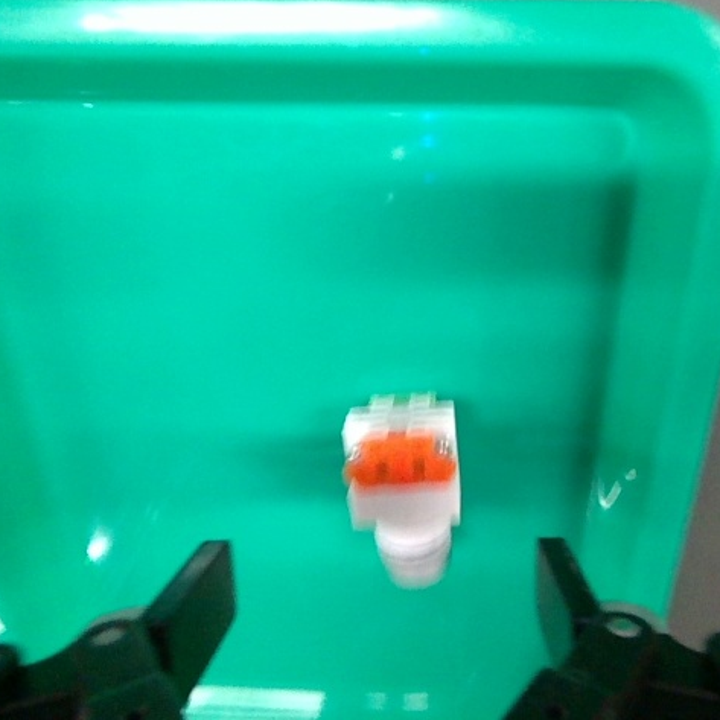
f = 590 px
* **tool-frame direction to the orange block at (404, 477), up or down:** up
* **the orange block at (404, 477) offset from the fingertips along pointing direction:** 3.3 centimeters
